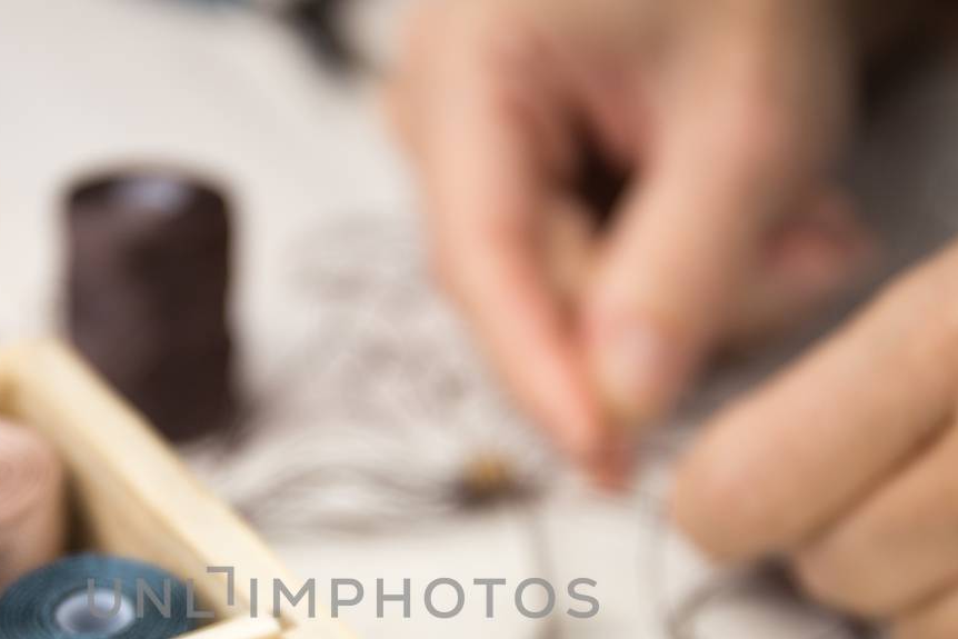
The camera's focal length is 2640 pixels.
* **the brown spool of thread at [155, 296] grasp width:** 2.7 centimeters
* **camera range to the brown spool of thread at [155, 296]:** 42.5 centimeters
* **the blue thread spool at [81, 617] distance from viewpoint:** 33.3 centimeters
